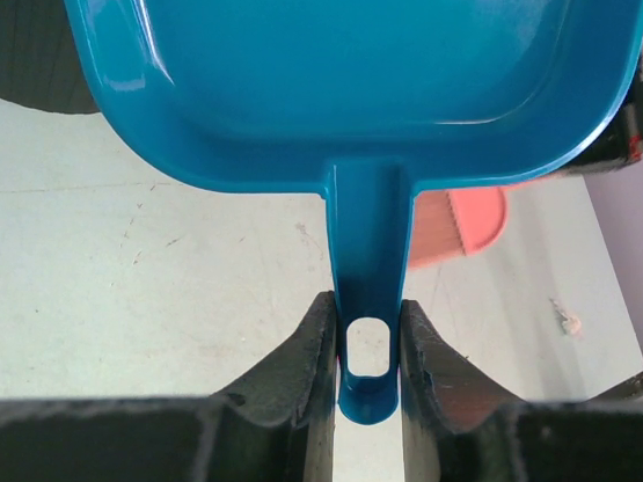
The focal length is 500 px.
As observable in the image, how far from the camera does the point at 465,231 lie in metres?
0.44

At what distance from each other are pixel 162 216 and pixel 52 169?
0.08 meters

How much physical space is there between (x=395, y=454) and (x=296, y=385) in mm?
427

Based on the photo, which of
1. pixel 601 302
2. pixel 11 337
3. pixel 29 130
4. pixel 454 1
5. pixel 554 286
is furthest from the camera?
pixel 601 302

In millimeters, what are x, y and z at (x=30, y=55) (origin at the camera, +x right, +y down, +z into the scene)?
(-181, -116, 335)

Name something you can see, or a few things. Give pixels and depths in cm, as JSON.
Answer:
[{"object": "pan", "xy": [350, 73], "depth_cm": 12.1}]

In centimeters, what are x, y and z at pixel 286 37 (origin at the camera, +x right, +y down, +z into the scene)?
(-0.8, -4.7, 11.8)

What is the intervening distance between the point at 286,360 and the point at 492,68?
8.5cm

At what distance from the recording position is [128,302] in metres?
0.38

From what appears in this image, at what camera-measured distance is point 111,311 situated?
37.6 centimetres

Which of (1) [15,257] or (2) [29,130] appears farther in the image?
(2) [29,130]

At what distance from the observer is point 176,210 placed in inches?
16.73

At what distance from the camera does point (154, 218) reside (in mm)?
414

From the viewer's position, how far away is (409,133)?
125 mm

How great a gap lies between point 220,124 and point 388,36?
4.6 centimetres

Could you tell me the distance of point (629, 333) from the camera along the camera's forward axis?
767 mm

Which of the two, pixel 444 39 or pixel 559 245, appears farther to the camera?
pixel 559 245

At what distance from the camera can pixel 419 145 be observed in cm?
12.4
